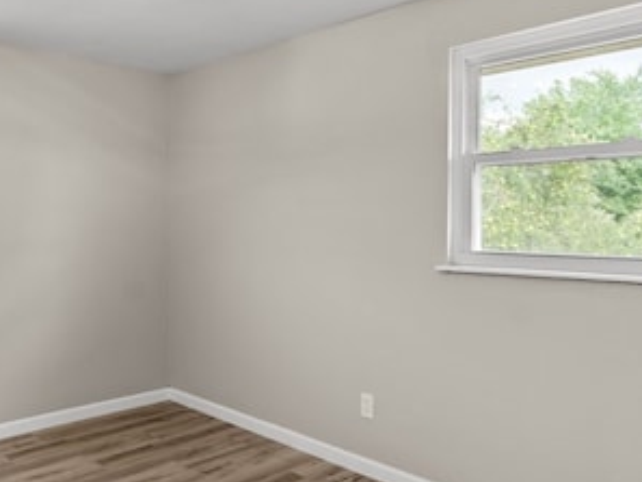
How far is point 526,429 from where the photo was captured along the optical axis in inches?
115

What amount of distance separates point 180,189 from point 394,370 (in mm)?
1983

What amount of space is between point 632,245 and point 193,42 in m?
2.46

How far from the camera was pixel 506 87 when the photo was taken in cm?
306

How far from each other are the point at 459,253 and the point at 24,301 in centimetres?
249

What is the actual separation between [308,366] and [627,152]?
1.90 meters

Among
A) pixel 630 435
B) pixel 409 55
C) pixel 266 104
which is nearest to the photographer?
pixel 630 435

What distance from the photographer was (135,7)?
120 inches

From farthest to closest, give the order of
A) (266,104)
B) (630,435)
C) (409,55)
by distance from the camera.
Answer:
(266,104), (409,55), (630,435)

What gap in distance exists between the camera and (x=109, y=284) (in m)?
4.08

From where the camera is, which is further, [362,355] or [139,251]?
[139,251]

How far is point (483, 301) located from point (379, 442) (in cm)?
93

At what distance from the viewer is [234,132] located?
158 inches

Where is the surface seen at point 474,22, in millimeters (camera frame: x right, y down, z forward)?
(663, -994, 3030)

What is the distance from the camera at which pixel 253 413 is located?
3.96 m

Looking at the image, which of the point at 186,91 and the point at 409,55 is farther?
the point at 186,91

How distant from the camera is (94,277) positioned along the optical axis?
3986 mm

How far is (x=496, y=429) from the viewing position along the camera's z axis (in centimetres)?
301

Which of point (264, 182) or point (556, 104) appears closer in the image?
point (556, 104)

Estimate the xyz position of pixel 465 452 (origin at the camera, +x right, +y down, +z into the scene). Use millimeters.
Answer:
(624, 965, 3103)

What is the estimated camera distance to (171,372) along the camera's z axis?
14.7 feet

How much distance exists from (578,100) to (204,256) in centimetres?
239

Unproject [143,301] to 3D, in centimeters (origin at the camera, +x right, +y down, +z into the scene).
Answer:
(-127, 43, 433)
